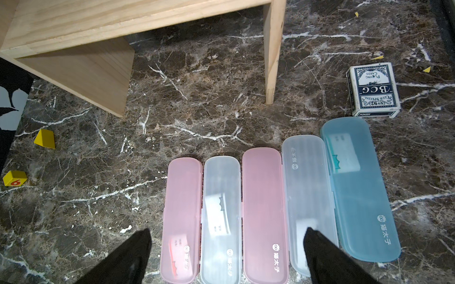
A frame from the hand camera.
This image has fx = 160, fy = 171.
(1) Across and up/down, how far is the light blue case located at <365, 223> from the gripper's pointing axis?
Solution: right 22.0 centimeters, down 12.5 centimeters
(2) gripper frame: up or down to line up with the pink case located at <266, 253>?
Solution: down
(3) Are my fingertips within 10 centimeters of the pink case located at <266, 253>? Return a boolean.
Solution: false
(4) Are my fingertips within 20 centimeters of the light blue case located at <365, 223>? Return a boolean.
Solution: false
